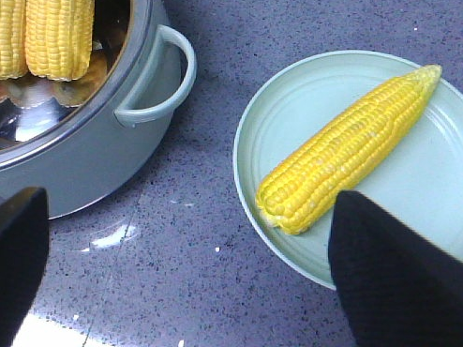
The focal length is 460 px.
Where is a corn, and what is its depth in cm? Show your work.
Pixel: (347, 149)
Opposite edges: (268, 219), (438, 65)
Span in pixels = √((438 - 268)² + (219 - 65)²) = 229 px
Real span ≈ 18.3 cm
Distance = focal length · real span / span in pixels = 460 · 18.3 / 229 = 36.8 cm
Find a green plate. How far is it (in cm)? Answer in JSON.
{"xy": [434, 182], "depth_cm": 36.5}
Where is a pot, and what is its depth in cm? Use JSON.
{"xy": [91, 150], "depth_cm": 31.1}
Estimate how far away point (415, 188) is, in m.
0.37
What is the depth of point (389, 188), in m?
0.37
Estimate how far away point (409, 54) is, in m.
0.43
